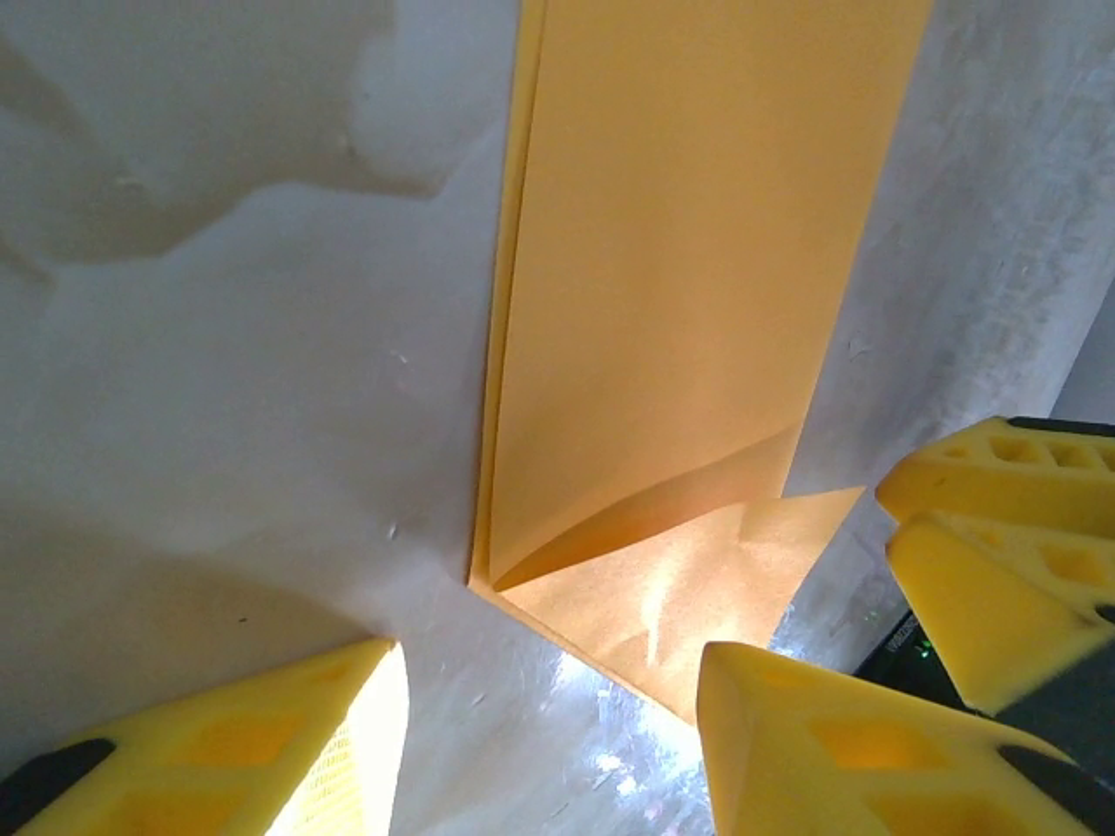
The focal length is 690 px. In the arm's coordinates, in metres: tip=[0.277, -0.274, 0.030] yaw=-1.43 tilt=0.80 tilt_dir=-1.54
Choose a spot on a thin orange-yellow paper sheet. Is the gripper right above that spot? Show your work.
Thin orange-yellow paper sheet: at (699, 143)
Going straight down, the gripper lands at: (475, 612)
Offset right in the picture ≈ 0.043 m
Offset up in the picture ≈ 0.063 m
Picture right, in the arm's axes = (cos(yaw), sin(yaw)) = (cos(-1.43), sin(-1.43)) = (0.140, -0.990)
Picture up, in the arm's axes = (-sin(yaw), cos(yaw)) = (0.990, 0.140)
Move = offset right * picture right + offset up * picture up = 0.043 * (0.140, -0.990) + 0.063 * (0.990, 0.140) = (0.068, -0.034) m
Goal = tip + move = (0.277, -0.274) + (0.068, -0.034) = (0.345, -0.308) m
Length of the move = sqrt(0.068^2 + (-0.034)^2) = 0.076 m
Lined up (within 0.02 m)? 0.076 >= 0.02, so no
